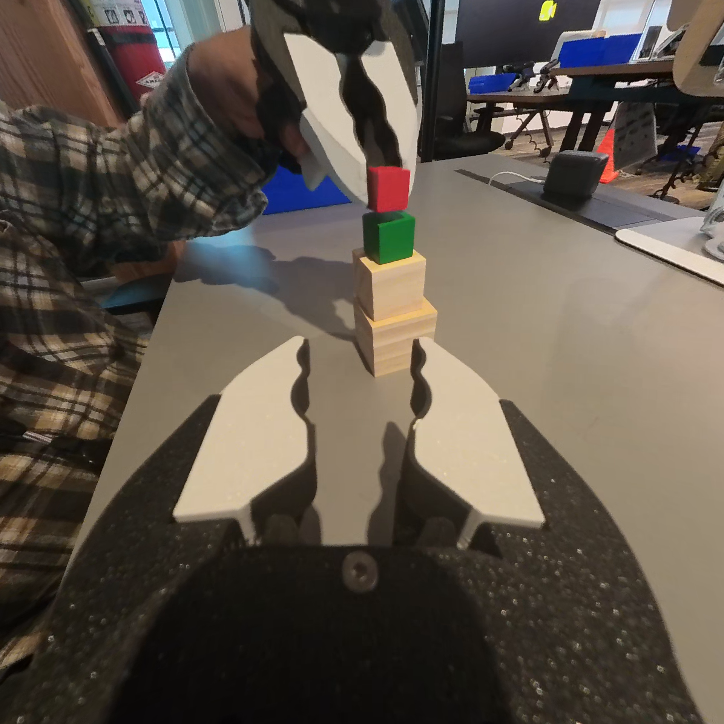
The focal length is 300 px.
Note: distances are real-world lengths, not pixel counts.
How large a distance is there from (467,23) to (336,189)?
4.25 m

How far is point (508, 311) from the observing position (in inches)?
11.89

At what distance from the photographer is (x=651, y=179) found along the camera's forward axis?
3.01 meters

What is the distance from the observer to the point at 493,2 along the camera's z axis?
10.103 ft

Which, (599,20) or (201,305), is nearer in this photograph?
(201,305)

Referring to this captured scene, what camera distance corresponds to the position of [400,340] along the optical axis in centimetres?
22.9

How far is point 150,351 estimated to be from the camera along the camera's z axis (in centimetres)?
29.1

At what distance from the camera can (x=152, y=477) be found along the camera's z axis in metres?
0.07

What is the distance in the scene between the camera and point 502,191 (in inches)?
22.77

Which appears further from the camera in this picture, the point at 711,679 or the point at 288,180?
the point at 288,180

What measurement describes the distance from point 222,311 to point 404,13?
6.921 feet

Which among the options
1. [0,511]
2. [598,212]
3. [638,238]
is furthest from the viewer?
[598,212]

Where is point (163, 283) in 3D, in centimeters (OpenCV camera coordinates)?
(-33.4, -13.3, 51.1)

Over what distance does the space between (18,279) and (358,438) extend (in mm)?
325

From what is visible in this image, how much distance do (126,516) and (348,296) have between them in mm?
301

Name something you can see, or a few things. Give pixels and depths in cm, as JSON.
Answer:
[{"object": "small green wooden cube", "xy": [388, 237], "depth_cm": 18.7}, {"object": "largest pale natural-wood cube", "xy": [393, 341], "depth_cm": 22.7}, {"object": "mid-size pale wood cube", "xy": [390, 286], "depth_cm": 20.3}, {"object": "grey desk", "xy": [548, 352], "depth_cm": 25.6}, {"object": "plaid sleeve", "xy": [157, 164], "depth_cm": 29.0}]

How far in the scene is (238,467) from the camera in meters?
0.07

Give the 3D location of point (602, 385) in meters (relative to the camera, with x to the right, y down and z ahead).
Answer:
(0.179, 0.018, 0.226)
